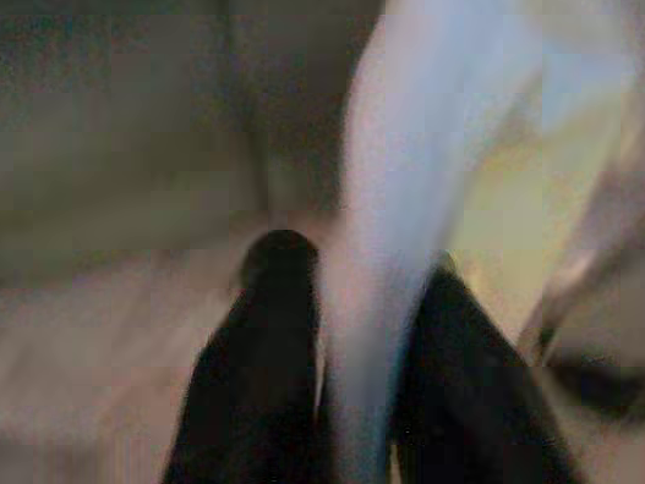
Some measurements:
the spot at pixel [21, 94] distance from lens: 20.5 inches
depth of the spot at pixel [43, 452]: 29.4 inches
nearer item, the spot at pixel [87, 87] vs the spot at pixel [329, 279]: the spot at pixel [329, 279]
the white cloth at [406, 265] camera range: 2.6 inches
